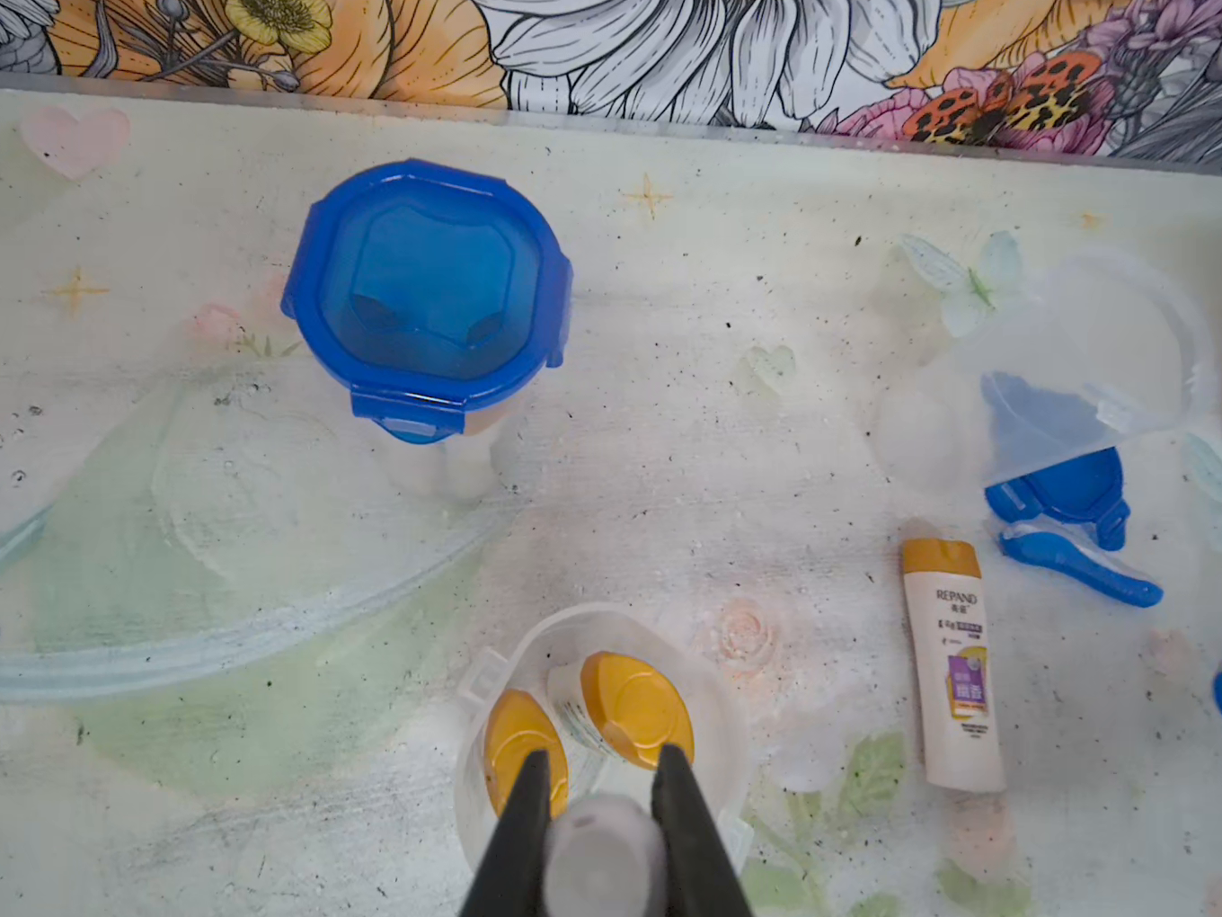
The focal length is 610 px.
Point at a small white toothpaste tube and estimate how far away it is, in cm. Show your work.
Pixel: (601, 894)
Edge pixels: (542, 893), (666, 893)
Apparent span = 666 − 542 = 124 px
Actual span ≈ 1.4 cm
Distance = focal length × actual span ÷ apparent span = 610 × 1.4 ÷ 124 = 6.9 cm
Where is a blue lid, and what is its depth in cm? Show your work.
Pixel: (429, 295)
Edge pixels: (352, 178), (508, 399)
Apparent span = √((508 − 352)² + (399 − 178)²) = 271 px
Actual span ≈ 8.7 cm
Distance = focal length × actual span ÷ apparent span = 610 × 8.7 ÷ 271 = 19.6 cm
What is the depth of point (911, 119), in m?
0.492
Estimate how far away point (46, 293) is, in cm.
30.8
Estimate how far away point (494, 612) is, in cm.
30.1
